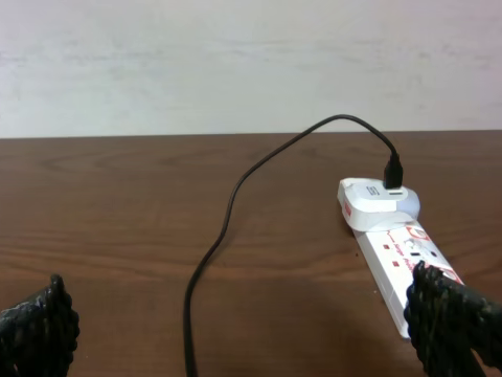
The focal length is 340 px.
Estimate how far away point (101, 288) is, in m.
0.32
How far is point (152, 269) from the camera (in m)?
0.34
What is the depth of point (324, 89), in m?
0.57
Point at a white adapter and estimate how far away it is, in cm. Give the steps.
Location: (380, 211)
Endpoints: (367, 262), (425, 234)
Apparent span = sqrt((425 - 367)**2 + (262 - 234)**2) = 64 px
Real span ~ 6.5 cm
Depth = focal length * real span / apparent span = 340 * 6.5 / 64 = 34.5 cm
